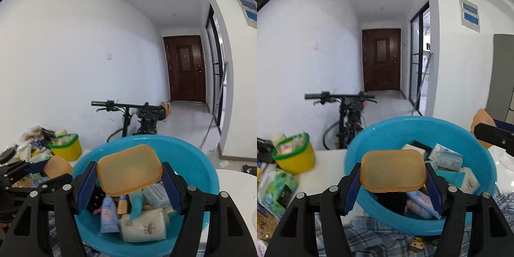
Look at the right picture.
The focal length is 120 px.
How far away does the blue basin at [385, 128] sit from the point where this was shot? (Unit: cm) Depth: 36.0 cm.
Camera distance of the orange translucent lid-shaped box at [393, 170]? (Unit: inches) Its depth is about 4.1 in.
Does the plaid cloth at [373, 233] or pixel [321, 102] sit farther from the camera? Looks like pixel [321, 102].
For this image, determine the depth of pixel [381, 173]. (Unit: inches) Looks like 4.0 in.
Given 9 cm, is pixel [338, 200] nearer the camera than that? Yes.
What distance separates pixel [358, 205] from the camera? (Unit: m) It's 0.232 m away.
